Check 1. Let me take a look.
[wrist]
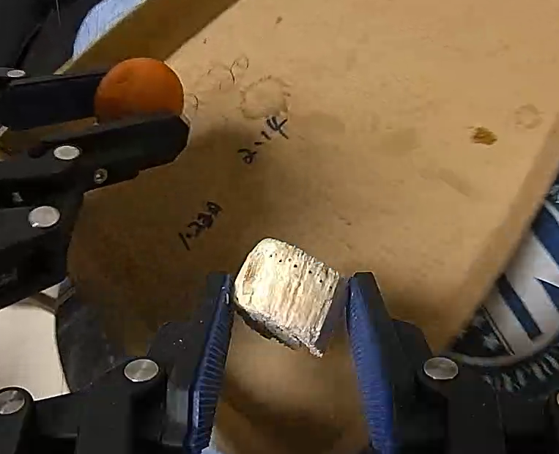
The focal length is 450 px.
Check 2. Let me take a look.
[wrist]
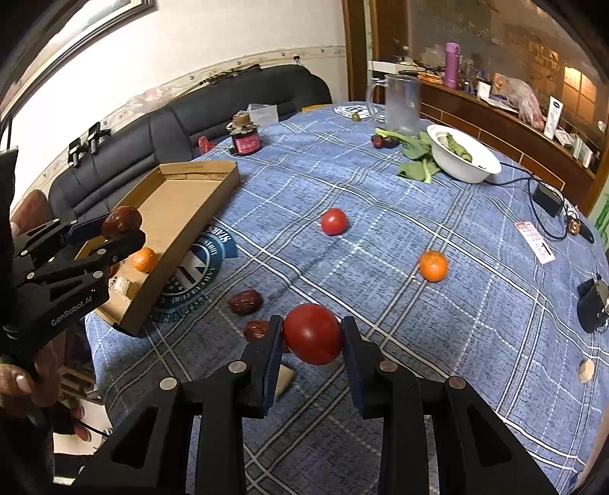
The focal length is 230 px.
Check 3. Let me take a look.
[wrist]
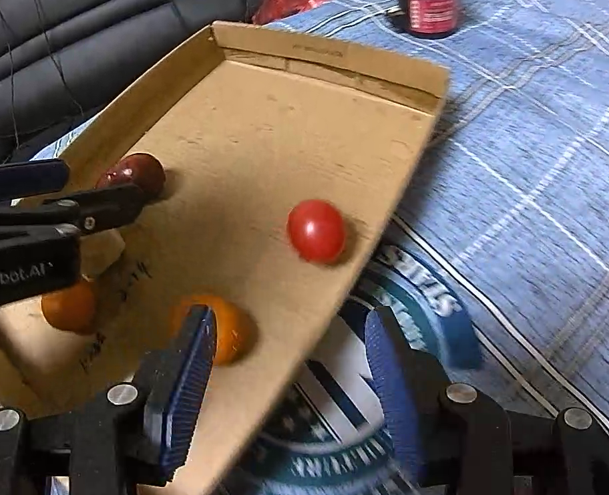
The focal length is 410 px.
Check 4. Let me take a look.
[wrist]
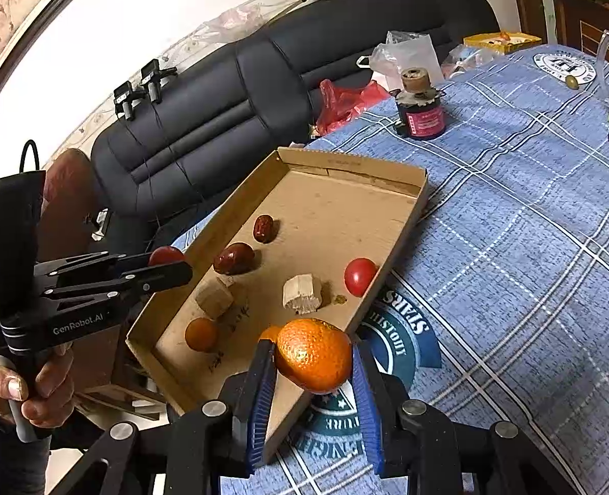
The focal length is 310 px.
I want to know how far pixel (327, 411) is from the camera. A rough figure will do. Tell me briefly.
Estimated at 22cm.
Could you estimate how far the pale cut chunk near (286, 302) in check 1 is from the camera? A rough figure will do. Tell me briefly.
Estimated at 11cm.
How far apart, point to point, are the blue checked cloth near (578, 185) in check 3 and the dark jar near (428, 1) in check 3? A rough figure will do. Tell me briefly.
20cm or so.
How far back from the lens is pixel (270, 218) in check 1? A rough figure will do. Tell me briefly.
About 18cm.
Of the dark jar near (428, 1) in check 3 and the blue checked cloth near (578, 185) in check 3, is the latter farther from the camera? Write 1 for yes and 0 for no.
0
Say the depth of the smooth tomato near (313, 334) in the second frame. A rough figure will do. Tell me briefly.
10cm from the camera.
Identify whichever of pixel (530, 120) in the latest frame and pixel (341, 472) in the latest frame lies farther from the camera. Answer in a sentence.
I think pixel (530, 120) in the latest frame.
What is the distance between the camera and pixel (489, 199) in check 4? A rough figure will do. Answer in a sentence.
It's roughly 27cm from the lens.
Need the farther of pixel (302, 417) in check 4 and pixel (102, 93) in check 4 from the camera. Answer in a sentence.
That's pixel (102, 93) in check 4.
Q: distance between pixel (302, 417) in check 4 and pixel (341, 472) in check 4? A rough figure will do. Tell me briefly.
Roughly 6cm.
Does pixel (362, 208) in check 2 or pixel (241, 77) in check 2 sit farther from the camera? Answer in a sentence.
I think pixel (241, 77) in check 2.
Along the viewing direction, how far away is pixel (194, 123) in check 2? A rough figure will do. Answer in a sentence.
The camera is 94cm from pixel (194, 123) in check 2.
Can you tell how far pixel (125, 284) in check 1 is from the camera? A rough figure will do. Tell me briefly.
Looks like 18cm.
